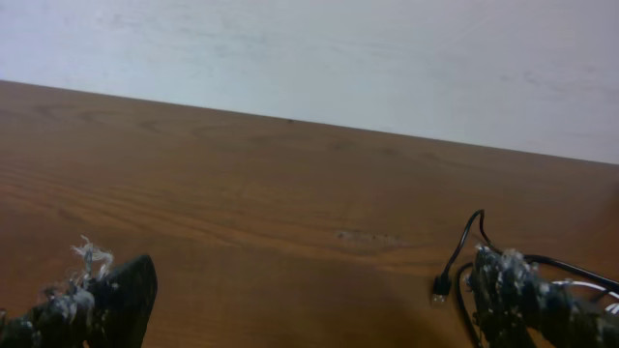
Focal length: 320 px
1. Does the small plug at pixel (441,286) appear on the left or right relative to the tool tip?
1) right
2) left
1)
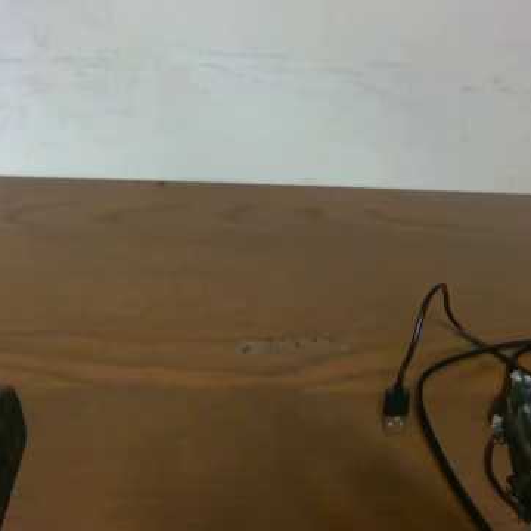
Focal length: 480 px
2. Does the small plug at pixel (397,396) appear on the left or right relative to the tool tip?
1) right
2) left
1)
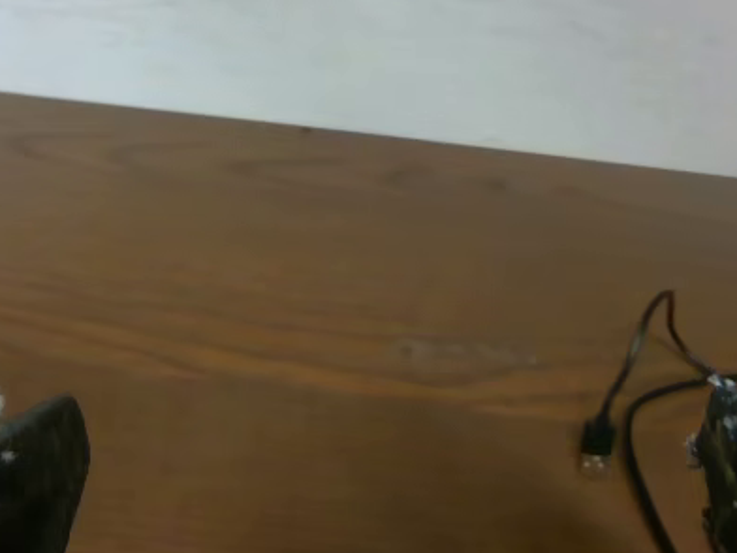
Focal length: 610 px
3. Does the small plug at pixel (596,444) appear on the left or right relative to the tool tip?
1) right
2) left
1)
